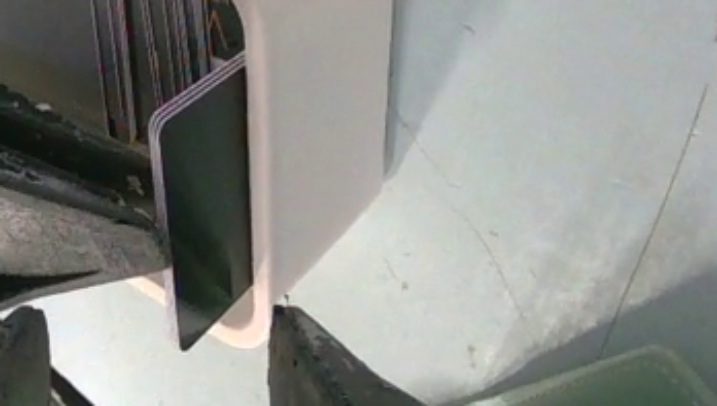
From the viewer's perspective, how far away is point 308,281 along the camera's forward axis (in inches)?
11.18

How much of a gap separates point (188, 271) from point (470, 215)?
0.090 meters

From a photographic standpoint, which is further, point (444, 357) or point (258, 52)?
point (444, 357)

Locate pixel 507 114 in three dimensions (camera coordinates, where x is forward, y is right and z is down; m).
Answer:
(0.214, 0.032, -0.020)

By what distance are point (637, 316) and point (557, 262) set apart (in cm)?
2.1

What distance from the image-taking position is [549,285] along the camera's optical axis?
23.0cm

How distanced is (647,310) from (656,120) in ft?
0.151

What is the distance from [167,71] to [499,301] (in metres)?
0.107

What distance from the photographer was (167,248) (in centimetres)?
15.9

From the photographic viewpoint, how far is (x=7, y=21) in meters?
0.268

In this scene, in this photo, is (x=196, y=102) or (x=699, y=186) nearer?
(x=196, y=102)

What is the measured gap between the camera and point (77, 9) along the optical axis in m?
0.243

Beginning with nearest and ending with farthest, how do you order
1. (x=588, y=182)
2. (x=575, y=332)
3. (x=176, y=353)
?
(x=588, y=182) → (x=575, y=332) → (x=176, y=353)

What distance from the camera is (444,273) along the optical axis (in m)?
0.248

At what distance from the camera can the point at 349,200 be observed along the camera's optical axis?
0.223 m

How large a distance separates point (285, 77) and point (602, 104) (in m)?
0.070

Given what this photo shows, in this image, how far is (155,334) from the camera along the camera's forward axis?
358mm

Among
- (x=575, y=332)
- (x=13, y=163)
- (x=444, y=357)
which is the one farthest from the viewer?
(x=444, y=357)

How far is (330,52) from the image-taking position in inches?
7.38

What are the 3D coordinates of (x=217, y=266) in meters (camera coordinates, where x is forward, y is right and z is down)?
(0.176, -0.028, 0.013)

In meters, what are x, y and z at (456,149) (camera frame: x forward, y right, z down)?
(0.227, 0.022, -0.013)

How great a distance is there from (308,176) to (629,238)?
0.236 ft

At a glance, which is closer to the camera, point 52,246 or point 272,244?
point 52,246
